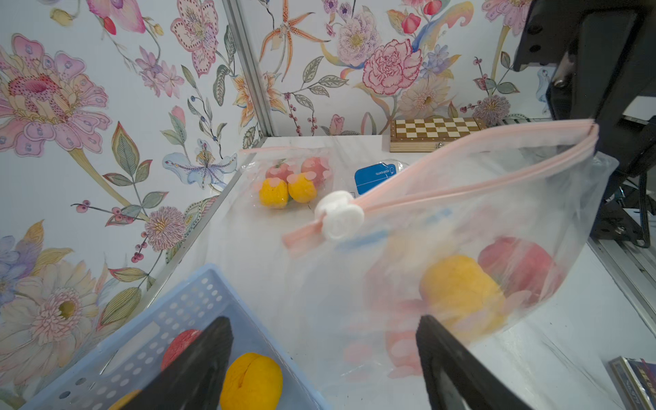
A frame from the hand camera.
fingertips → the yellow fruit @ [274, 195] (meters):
0.391
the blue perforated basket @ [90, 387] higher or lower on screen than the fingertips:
lower
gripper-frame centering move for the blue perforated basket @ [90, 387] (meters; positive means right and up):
[-0.271, -0.213]
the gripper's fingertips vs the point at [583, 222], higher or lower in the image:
lower
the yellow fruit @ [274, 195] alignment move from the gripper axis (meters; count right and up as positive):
[-0.102, -0.116]
